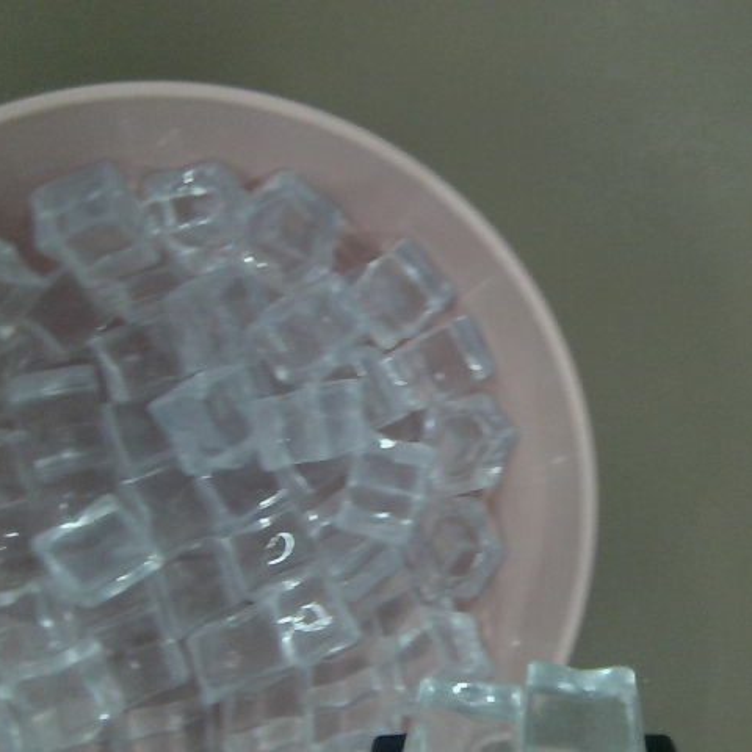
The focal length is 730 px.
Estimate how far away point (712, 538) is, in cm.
30.0
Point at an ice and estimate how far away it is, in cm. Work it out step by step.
Location: (88, 218)
Opposite edges: (67, 174), (107, 276)
Span in pixels = √((107 - 67)² + (276 - 174)²) = 110 px
True span ≈ 2.7 cm
Depth = focal length × true span / span in pixels = 730 × 2.7 / 110 = 17.9 cm
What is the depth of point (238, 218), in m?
0.199
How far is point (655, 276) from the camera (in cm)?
29.9
